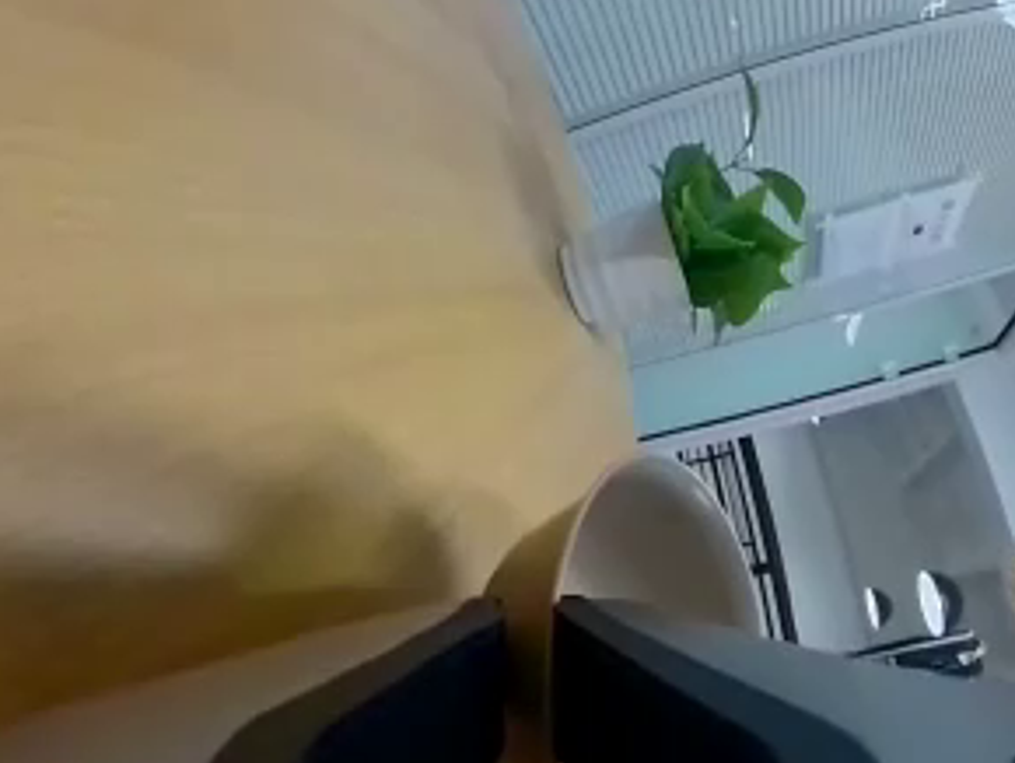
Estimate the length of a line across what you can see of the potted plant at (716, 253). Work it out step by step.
Actual size ~ 11.7 cm
Edges: (661, 194), (764, 303)
Apparent size = sqrt((764 - 661)**2 + (303 - 194)**2) = 150 px
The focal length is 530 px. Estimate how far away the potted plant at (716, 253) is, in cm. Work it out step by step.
Distance = focal length * actual size / apparent size = 530 * 11.7 / 150 = 41.3 cm
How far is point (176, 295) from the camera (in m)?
0.107
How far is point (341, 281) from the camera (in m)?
0.166
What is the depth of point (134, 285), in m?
0.097
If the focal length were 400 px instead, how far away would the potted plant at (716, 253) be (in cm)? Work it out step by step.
Distance = focal length * actual size / apparent size = 400 * 11.7 / 150 = 31.2 cm
